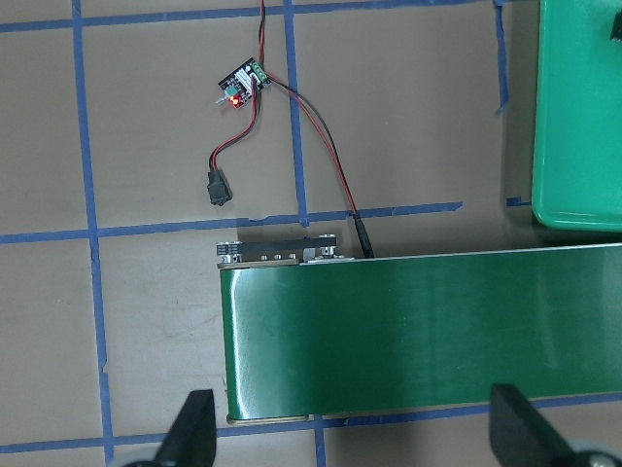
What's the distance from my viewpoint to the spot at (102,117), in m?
The camera is 0.513m from the spot at (102,117).
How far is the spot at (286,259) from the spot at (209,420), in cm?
~31.9cm
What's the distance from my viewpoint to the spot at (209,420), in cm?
Looks like 13.9cm.
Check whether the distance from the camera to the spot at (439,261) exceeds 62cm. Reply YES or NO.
NO
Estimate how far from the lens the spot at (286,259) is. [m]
Maybe 0.457m.
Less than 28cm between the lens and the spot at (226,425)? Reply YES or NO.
NO
